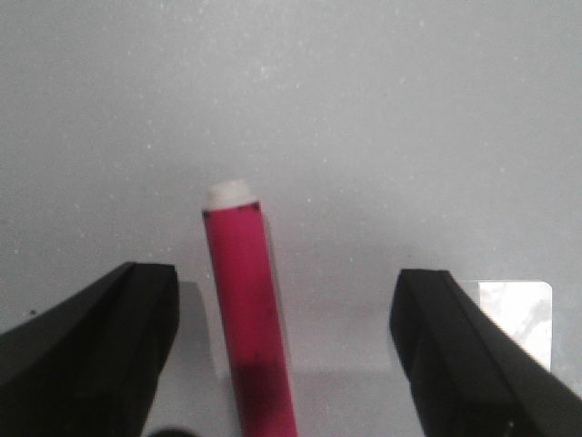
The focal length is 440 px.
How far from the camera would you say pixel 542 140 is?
123 mm

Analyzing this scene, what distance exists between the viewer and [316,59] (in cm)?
12.4

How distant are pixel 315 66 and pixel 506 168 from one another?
0.197ft

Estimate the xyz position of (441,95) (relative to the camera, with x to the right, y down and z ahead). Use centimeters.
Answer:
(4.1, -2.8, 12.3)

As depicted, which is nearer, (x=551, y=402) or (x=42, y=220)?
(x=551, y=402)

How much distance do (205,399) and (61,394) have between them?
0.068m

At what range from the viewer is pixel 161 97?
126 mm

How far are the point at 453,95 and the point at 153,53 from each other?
0.275 ft

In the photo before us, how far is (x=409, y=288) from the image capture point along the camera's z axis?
101 millimetres

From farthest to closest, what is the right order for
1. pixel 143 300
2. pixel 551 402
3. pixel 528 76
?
1. pixel 528 76
2. pixel 143 300
3. pixel 551 402

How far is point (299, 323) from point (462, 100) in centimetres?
7.7

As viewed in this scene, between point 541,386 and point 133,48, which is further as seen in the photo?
point 133,48

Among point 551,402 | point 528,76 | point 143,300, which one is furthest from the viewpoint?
point 528,76

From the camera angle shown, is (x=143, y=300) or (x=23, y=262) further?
(x=23, y=262)

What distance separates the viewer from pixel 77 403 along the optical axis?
2.71 inches

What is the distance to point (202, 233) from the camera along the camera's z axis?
0.128 meters

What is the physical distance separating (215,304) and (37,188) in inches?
2.39

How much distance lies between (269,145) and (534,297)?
8.5 cm

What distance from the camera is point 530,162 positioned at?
124 mm

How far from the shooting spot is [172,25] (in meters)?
0.124

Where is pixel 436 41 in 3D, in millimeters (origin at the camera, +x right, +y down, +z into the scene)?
(39, -43, 122)

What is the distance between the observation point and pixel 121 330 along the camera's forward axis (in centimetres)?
8.4

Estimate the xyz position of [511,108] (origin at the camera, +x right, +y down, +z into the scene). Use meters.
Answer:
(0.060, -0.024, 0.123)
